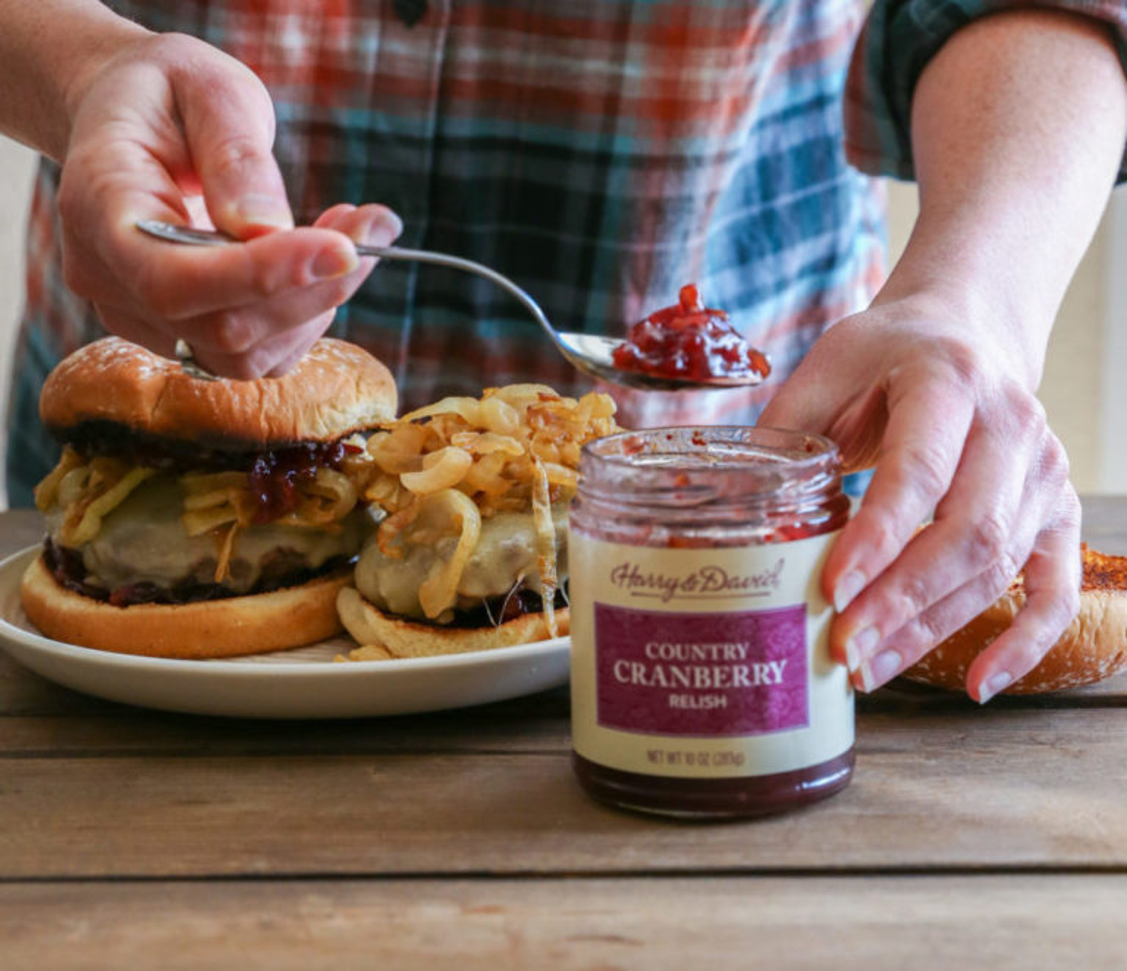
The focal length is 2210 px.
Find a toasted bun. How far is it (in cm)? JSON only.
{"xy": [219, 405], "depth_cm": 65.2}
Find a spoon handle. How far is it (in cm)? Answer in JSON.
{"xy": [366, 251], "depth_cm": 53.8}
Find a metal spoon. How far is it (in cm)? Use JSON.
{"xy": [564, 342], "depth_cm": 57.7}
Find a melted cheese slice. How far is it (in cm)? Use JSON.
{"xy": [195, 558], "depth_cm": 65.7}
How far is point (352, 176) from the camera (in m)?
0.796
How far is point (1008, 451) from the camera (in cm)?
55.0
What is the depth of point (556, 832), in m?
0.523
